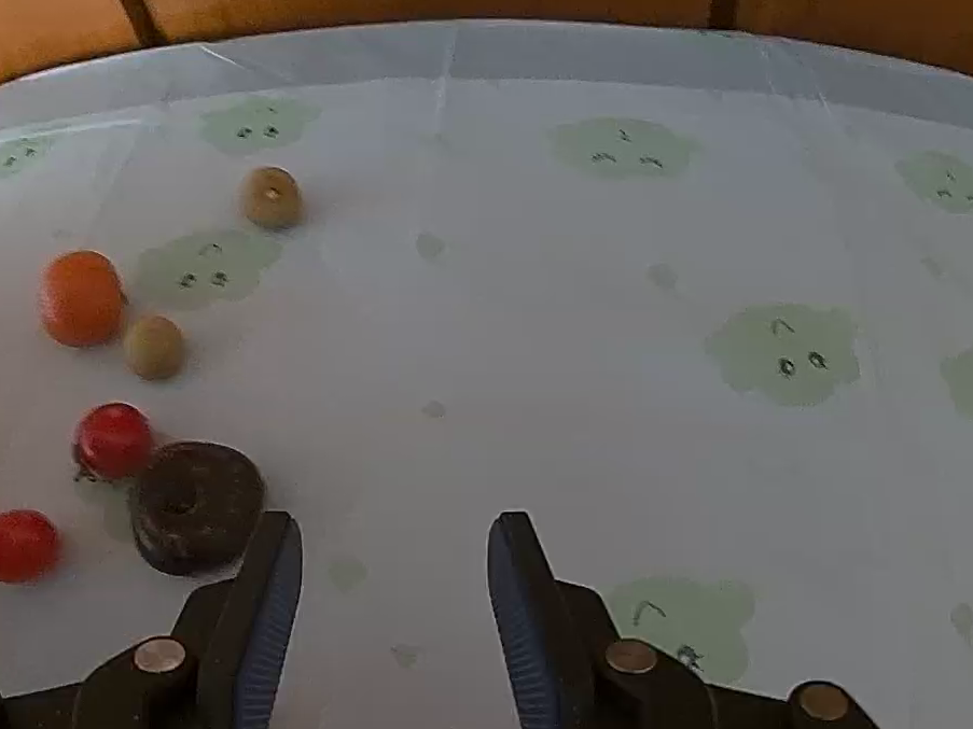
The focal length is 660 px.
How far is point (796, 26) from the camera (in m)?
0.314
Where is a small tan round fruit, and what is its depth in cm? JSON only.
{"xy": [152, 347], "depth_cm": 23.5}
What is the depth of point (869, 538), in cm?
16.9
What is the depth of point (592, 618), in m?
0.088
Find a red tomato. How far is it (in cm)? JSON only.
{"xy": [21, 542], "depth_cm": 19.7}
